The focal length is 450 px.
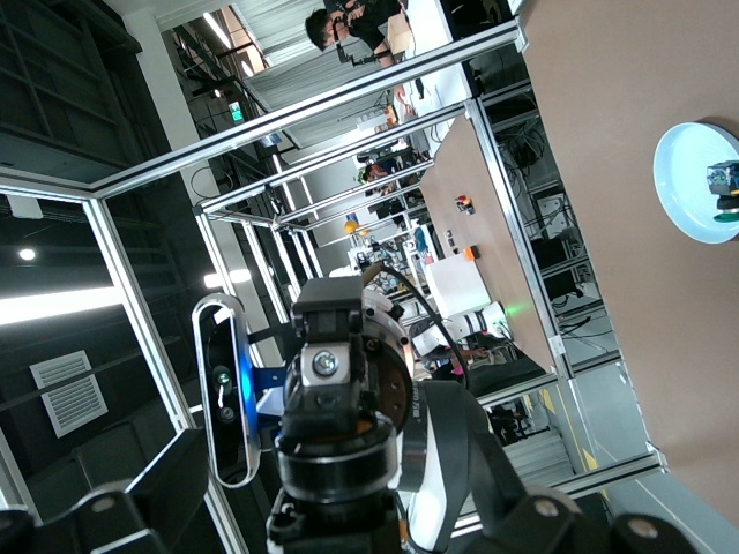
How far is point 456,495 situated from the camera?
383 millimetres

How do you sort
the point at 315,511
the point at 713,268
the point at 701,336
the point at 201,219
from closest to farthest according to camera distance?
the point at 315,511 < the point at 713,268 < the point at 701,336 < the point at 201,219

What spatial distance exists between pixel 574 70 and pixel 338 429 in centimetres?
99.1

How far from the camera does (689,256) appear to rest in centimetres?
75.3

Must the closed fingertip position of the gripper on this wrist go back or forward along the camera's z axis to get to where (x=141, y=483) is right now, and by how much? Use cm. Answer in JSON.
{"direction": "back", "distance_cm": 4.8}

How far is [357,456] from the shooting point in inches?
5.64

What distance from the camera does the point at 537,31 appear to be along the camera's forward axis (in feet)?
3.272

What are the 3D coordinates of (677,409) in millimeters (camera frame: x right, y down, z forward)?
(675, 289, 980)

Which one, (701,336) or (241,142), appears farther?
(241,142)

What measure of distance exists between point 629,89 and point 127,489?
2.948 ft

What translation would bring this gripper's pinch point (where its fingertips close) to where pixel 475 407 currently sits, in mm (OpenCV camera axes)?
(104, 58, 242)

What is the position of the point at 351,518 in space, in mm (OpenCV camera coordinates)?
(-7, 77, 143)

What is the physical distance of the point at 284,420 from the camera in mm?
151

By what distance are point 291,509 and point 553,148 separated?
117.0 centimetres

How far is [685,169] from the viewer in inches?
26.84

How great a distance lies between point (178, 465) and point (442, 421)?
292 mm

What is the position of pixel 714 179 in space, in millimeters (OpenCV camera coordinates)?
(473, -138, 612)

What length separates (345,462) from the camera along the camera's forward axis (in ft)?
0.465

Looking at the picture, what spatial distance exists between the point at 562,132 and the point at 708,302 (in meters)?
0.505

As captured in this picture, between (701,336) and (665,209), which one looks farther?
(701,336)

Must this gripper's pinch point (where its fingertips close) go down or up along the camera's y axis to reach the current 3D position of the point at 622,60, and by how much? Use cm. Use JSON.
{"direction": "up", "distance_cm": 42.8}

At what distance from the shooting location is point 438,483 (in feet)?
1.264

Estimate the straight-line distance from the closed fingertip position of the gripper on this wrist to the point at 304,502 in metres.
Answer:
0.026

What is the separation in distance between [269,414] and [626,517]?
23.7cm

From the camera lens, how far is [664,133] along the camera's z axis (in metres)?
0.705

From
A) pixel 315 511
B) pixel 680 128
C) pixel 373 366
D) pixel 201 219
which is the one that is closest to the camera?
pixel 315 511

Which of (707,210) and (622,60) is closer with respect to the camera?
(707,210)
